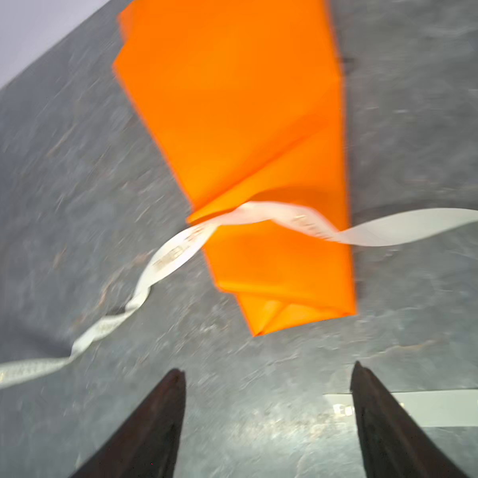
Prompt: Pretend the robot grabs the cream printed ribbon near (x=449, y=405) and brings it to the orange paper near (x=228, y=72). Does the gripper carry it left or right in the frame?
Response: left

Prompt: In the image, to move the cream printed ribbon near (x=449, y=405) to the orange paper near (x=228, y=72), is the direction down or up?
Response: up

